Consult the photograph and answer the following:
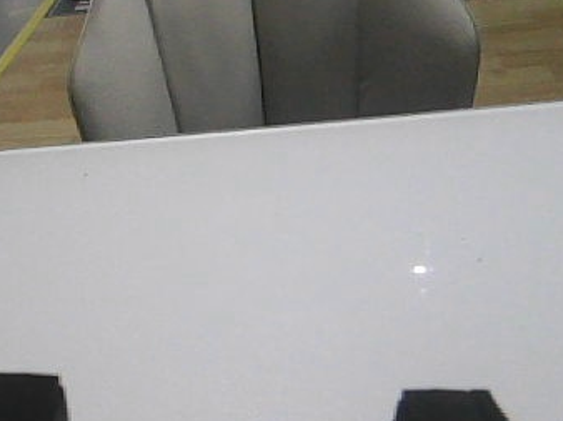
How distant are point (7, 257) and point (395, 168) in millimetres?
345

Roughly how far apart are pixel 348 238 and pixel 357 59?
0.468 metres

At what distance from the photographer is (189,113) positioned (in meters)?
1.078

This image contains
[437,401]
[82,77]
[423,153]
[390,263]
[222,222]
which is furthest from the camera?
[82,77]

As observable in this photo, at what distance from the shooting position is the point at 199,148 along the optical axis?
2.634 feet

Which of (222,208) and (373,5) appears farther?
(373,5)

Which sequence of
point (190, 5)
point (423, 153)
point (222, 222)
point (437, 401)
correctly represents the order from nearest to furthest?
point (437, 401)
point (222, 222)
point (423, 153)
point (190, 5)

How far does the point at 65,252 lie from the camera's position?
66.9 centimetres

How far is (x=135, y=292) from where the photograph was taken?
0.616m

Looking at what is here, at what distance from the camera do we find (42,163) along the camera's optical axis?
2.634ft

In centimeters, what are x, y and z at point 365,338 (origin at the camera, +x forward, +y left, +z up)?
(55.1, -5.7, -8.7)

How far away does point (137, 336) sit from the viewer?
571 mm

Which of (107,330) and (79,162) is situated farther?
(79,162)

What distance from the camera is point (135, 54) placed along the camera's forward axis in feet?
3.319

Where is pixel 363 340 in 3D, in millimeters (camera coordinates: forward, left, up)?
(550, -55, -87)

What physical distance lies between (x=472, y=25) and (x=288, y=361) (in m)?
0.591

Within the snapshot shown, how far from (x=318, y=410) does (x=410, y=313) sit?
0.362 feet

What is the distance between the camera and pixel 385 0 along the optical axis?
102.2cm

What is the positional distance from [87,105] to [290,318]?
50.4cm

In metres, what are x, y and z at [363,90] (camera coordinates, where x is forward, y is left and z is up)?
(1.072, -0.106, 0.154)

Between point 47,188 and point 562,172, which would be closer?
point 562,172

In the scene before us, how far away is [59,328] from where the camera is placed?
58.7cm

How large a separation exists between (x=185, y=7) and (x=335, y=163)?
40.2 cm
